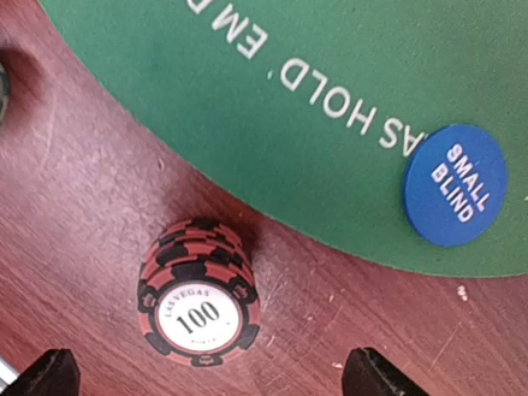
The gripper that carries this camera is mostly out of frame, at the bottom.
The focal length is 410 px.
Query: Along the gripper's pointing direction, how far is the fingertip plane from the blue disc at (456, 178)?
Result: roughly 0.06 m
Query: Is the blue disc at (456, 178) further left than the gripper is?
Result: no
